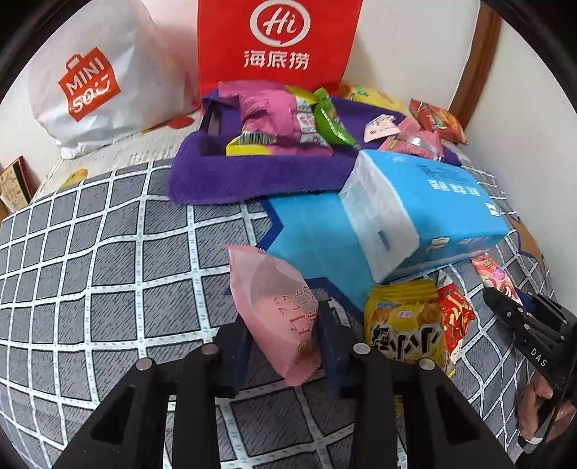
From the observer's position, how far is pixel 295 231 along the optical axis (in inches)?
6.38

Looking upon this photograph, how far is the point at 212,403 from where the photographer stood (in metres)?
0.054

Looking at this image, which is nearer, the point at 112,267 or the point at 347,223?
the point at 112,267

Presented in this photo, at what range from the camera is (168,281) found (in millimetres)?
127

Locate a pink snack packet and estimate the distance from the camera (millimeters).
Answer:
(276, 310), 99 millimeters

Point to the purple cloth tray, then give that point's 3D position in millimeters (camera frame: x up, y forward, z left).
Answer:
[252, 177], at (53, 153, 23)

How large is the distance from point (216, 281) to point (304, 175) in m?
0.102

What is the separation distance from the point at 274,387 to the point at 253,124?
0.671ft

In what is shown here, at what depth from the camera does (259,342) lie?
0.307 ft

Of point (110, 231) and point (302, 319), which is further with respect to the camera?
point (110, 231)

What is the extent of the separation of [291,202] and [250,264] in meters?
0.087

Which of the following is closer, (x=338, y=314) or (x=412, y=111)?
(x=338, y=314)

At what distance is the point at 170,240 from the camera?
0.145 metres

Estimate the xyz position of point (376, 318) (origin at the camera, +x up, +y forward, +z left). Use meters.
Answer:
(-0.036, 0.108, -0.049)

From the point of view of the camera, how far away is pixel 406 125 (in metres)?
0.232

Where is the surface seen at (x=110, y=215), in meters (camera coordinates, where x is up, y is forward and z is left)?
(0.030, 0.145, 0.149)

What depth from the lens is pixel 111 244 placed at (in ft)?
0.434

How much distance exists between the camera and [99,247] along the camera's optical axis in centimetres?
12.9

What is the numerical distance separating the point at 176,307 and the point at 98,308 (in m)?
0.061
